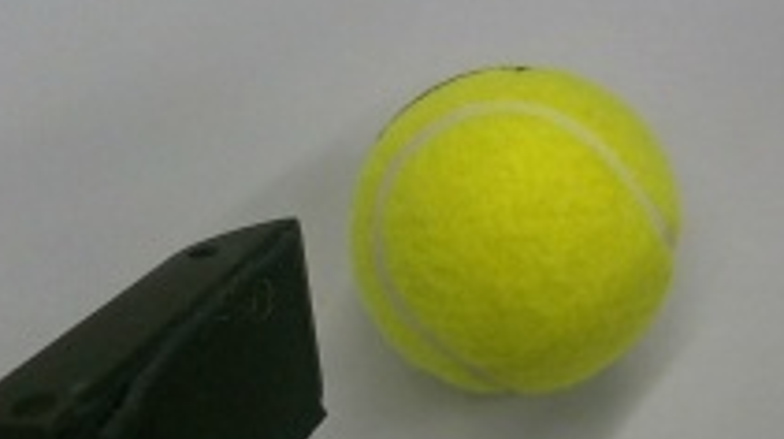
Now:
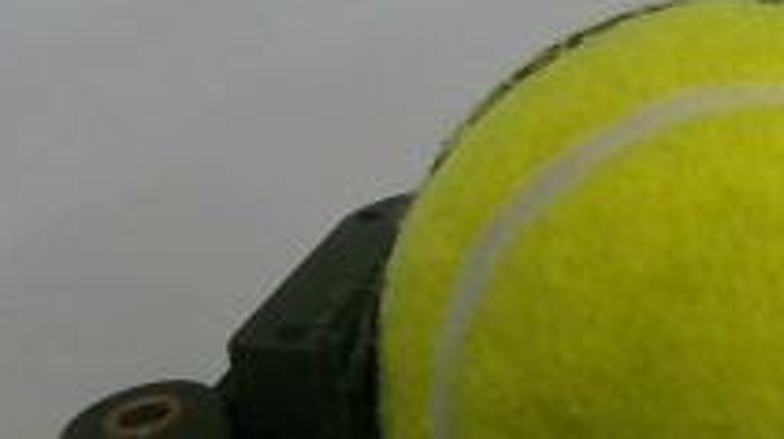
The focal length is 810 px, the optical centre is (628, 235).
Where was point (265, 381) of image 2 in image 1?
on the gripper
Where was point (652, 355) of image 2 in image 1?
moved
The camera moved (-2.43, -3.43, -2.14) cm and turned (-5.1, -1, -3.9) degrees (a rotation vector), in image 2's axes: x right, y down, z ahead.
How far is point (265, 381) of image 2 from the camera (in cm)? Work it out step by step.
Match in image 1: it moves with the camera, so can't triangulate
Depth by eye ~ 6.9 cm
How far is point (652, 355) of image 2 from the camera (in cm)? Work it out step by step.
Match in image 1: it moved, so can't triangulate
Depth by eye ~ 4.4 cm
